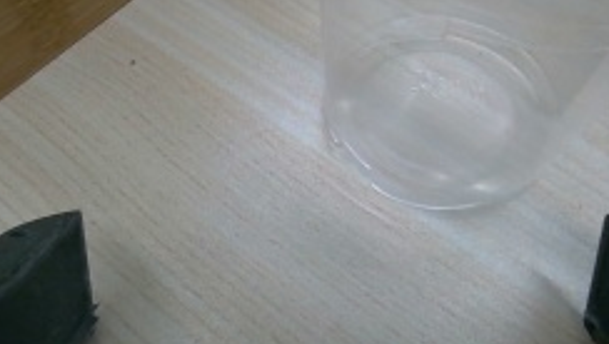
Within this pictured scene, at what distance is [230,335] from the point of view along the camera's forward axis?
3.79 inches

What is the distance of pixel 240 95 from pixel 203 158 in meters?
0.018

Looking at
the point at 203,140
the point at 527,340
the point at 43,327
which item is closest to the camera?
the point at 43,327

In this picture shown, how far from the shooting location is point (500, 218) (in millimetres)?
109

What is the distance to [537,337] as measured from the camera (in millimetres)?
96

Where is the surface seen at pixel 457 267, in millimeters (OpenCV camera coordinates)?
(29, 18, 103)

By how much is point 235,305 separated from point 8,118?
0.067 m

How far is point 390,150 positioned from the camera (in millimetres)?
106

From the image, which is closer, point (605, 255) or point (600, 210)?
point (605, 255)

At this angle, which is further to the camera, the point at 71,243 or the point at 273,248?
the point at 273,248

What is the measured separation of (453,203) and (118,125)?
0.073m

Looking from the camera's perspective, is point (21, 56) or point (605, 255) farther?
point (21, 56)

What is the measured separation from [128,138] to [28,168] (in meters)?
0.022

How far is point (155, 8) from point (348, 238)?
3.02 inches

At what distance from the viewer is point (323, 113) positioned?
0.120 meters

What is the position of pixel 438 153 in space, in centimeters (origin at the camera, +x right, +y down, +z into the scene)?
(2.4, -0.3, 10.1)

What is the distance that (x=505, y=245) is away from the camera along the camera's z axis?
0.348ft

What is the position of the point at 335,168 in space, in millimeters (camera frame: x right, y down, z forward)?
(6, -1, 114)

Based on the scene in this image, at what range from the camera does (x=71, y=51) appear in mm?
129

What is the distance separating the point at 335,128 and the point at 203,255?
38 mm

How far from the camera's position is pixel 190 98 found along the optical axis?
0.402 ft

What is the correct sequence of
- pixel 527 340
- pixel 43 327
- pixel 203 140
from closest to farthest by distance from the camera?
pixel 43 327 < pixel 527 340 < pixel 203 140

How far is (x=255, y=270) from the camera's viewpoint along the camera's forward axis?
0.103 meters
